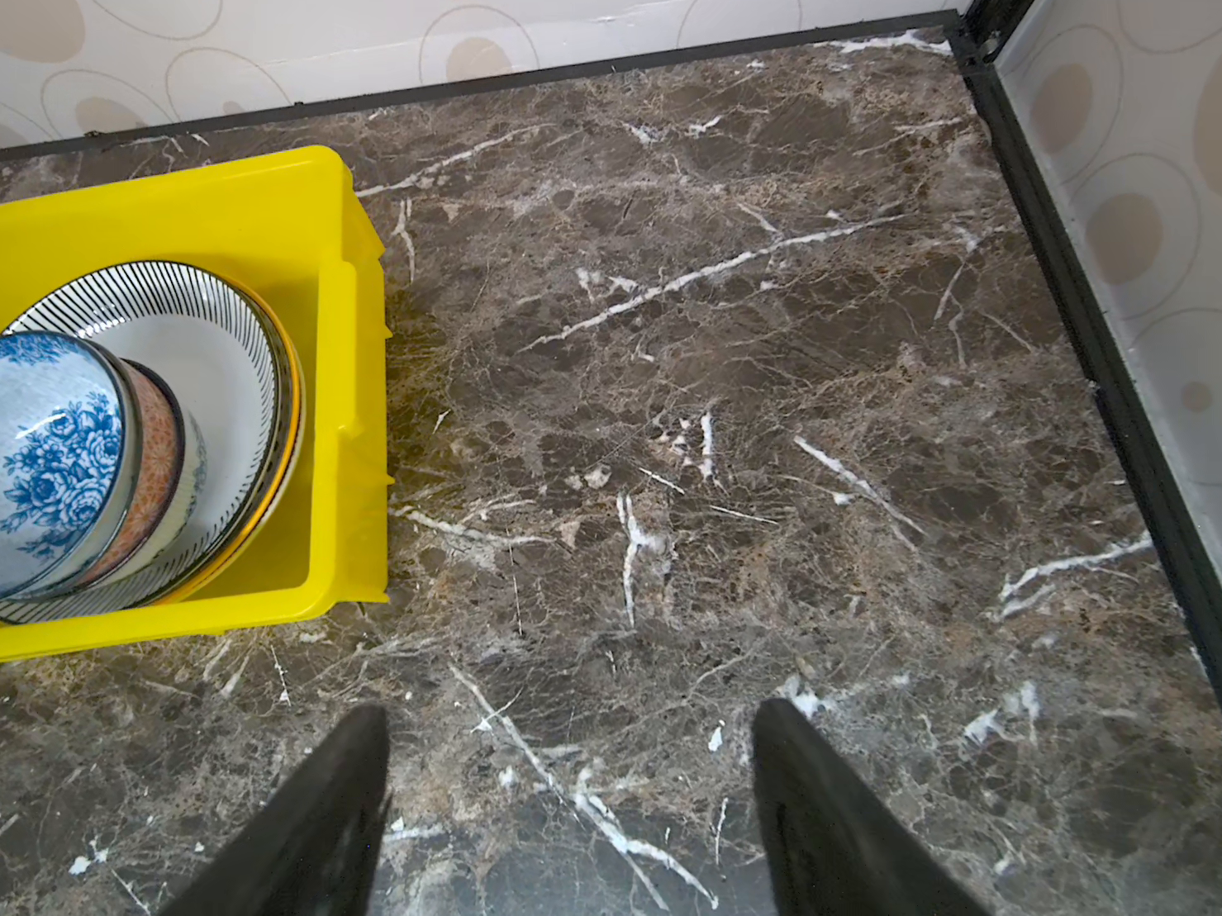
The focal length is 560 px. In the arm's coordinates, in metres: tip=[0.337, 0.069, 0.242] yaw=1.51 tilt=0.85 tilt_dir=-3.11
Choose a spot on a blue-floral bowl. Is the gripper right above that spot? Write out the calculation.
Blue-floral bowl: pixel (12, 456)
Where the gripper would land: (608, 673)
Error right in the picture ≈ -0.302 m
Error up in the picture ≈ 0.101 m
Picture right, in the arm's axes = (cos(yaw), sin(yaw)) = (cos(1.51), sin(1.51)) = (0.061, 0.998)
Picture up, in the arm's axes = (-sin(yaw), cos(yaw)) = (-0.998, 0.061)
Move = error right · picture right + error up · picture up = -0.302 · (0.061, 0.998) + 0.101 · (-0.998, 0.061) = (-0.119, -0.295) m
Target = tip + move = (0.337, 0.069) + (-0.119, -0.295) = (0.218, -0.226) m
Length of the move = √((-0.119)² + (-0.295)²) = 0.318 m
Lined up (within 0.02 m)? 0.318 ≥ 0.02, so no
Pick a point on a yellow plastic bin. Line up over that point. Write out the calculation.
Yellow plastic bin: pixel (254, 208)
Where the gripper would land: (608, 673)
Error right in the picture ≈ -0.204 m
Error up in the picture ≈ 0.246 m
Picture right, in the arm's axes = (cos(yaw), sin(yaw)) = (cos(1.51), sin(1.51)) = (0.061, 0.998)
Picture up, in the arm's axes = (-sin(yaw), cos(yaw)) = (-0.998, 0.061)
Move = error right · picture right + error up · picture up = -0.204 · (0.061, 0.998) + 0.246 · (-0.998, 0.061) = (-0.258, -0.189) m
Target = tip + move = (0.337, 0.069) + (-0.258, -0.189) = (0.079, -0.120) m
Length of the move = √((-0.258)² + (-0.189)²) = 0.320 m
Lined up to begin with (within 0.02 m)? 0.320 ≥ 0.02, so no
